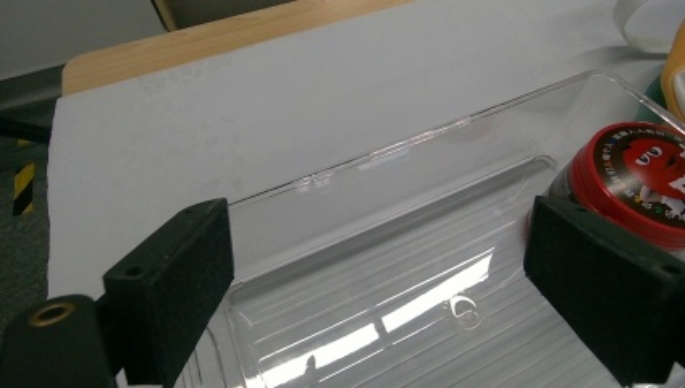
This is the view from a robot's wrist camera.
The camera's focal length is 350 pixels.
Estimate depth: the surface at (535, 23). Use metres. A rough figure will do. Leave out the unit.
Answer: 0.36
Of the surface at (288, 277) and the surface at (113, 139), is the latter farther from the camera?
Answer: yes
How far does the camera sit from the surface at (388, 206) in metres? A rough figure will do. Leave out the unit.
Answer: 0.24
